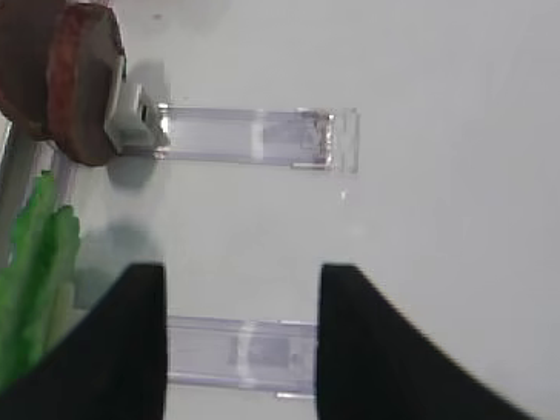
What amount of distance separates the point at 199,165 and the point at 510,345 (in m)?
0.19

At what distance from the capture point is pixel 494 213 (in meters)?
0.42

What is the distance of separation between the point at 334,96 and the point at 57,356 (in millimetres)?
373

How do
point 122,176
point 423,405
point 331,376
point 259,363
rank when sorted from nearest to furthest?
point 423,405 → point 331,376 → point 259,363 → point 122,176

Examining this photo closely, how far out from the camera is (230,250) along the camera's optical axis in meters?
0.42

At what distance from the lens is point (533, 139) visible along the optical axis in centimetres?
43.1

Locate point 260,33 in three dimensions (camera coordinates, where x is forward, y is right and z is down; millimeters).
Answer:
(466, -12, -111)

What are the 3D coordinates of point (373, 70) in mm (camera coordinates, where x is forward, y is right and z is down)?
(453, 56, -85)

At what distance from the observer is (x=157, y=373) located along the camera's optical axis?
112 mm

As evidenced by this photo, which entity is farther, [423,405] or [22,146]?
[22,146]

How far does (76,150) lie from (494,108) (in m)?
0.24

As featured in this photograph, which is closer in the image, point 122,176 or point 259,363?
point 259,363

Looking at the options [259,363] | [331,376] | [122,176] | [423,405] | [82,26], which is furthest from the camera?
[122,176]

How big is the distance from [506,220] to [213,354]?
0.17m

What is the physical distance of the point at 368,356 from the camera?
0.09m

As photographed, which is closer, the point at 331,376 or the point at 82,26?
the point at 331,376

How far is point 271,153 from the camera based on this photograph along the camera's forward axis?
0.44 metres

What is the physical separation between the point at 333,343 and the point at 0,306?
211 mm

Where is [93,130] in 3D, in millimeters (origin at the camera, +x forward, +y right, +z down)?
(387, -98, -42)

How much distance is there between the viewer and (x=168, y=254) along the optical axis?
417 millimetres

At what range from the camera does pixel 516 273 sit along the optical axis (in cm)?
40.4

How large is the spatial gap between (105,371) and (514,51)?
0.42 metres

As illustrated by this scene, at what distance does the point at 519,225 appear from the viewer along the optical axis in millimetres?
414
